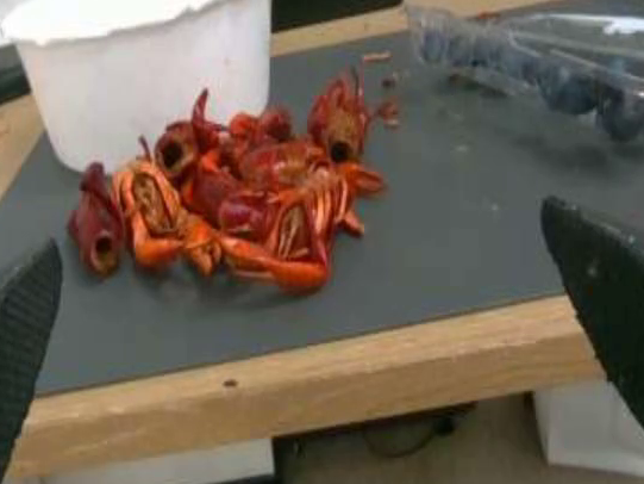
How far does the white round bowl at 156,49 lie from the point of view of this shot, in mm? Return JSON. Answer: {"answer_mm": 380}
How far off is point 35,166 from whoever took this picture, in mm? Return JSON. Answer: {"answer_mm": 469}
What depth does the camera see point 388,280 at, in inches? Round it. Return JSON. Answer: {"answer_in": 12}
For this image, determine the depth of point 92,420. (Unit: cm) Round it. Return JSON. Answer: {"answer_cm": 25}
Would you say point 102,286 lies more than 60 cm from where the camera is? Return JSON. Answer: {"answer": false}
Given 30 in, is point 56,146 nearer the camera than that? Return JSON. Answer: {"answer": true}
